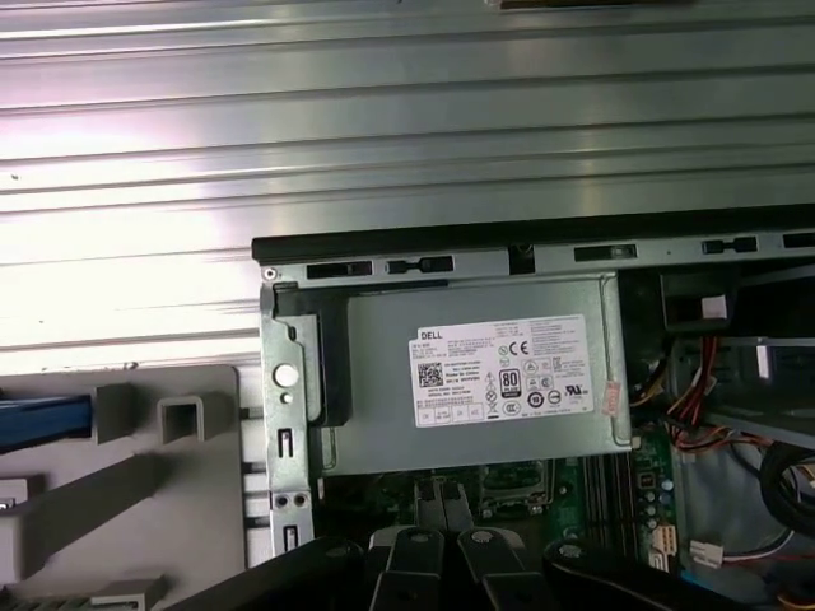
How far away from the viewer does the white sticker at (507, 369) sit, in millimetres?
217 millimetres.
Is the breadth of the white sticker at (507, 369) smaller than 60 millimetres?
Yep.
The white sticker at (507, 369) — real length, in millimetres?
77 millimetres.
